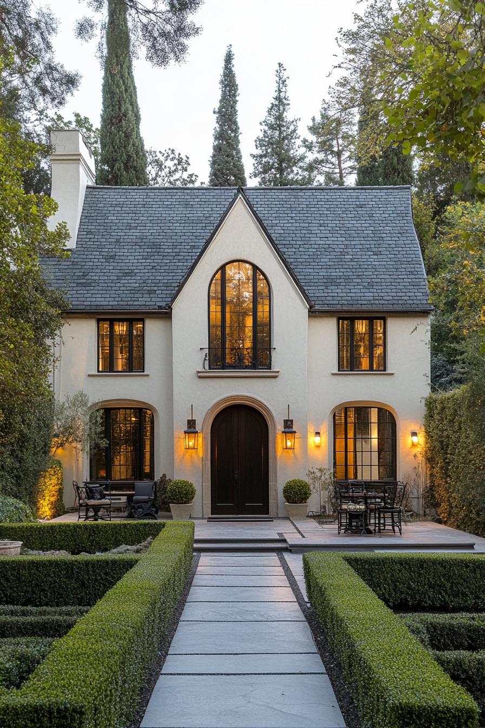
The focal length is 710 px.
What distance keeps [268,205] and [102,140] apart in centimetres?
1696

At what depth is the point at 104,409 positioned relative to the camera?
70.6ft

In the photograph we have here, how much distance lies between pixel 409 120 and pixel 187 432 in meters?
13.7

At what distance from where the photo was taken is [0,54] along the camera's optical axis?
13.4 metres

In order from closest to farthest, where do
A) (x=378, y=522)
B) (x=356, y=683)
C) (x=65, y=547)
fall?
(x=356, y=683)
(x=65, y=547)
(x=378, y=522)

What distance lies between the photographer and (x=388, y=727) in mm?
4723

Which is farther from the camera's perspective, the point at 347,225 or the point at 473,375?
the point at 347,225

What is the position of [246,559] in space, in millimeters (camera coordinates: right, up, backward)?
(71, -3918, -14188)

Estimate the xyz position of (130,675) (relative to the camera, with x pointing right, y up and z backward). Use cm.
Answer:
(-96, -266, -603)

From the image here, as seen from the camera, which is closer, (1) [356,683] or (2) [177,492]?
(1) [356,683]

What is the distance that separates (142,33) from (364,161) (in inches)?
202

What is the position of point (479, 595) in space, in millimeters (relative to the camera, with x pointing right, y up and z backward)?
(3474, -3379, -10344)

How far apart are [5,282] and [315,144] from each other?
1336 inches

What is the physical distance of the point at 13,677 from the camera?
634 centimetres

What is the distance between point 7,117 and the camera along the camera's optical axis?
2384cm

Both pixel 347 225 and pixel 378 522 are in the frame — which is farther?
pixel 347 225

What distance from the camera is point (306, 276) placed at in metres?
21.6

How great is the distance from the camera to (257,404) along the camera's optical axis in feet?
66.3

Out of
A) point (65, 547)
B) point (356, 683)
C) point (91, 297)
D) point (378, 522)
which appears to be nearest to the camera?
point (356, 683)

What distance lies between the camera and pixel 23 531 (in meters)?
13.7

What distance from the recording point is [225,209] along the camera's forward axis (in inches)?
889

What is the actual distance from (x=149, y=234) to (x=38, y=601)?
14.5 metres

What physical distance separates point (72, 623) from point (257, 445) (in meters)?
12.7
